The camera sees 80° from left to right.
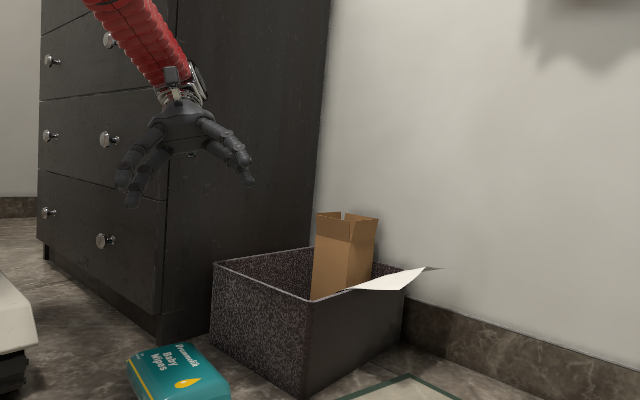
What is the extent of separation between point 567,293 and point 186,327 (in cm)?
73.0

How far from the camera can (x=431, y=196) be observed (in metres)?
0.837

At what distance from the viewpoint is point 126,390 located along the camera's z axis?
612mm

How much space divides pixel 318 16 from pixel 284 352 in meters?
0.793

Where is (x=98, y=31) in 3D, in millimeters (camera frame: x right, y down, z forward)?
(-508, -387, 877)

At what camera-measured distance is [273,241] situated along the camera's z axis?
3.111ft

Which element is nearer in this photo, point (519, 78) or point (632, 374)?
point (632, 374)

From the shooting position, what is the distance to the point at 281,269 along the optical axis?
0.922m

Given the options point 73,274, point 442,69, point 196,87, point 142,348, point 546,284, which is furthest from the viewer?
point 73,274

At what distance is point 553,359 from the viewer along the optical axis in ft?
2.241

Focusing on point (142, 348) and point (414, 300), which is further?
point (414, 300)

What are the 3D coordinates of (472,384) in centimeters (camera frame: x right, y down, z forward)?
(28.8, 34.9, 72.2)

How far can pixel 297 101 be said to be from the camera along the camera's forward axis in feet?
3.115

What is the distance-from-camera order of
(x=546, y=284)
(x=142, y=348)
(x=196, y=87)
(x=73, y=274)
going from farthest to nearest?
(x=73, y=274) > (x=142, y=348) > (x=546, y=284) > (x=196, y=87)

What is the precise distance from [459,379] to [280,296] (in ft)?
1.288

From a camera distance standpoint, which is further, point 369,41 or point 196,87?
point 369,41

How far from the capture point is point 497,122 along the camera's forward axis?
2.454ft

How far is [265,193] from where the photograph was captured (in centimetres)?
90.8

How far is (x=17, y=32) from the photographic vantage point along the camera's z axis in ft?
5.782

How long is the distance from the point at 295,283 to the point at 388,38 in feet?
2.088

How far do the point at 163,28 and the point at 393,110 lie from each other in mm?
536

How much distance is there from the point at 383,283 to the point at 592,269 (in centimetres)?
35.5

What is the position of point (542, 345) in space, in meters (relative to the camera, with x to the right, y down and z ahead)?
(0.404, 0.264, 0.694)
